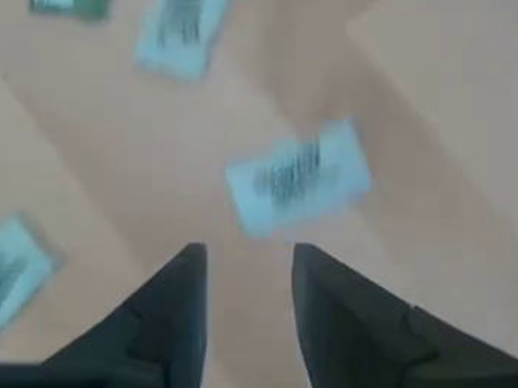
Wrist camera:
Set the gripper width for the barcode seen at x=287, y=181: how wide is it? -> 1.9 cm
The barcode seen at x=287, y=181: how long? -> 2.7 cm
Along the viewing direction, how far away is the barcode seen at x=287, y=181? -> 21.7 cm
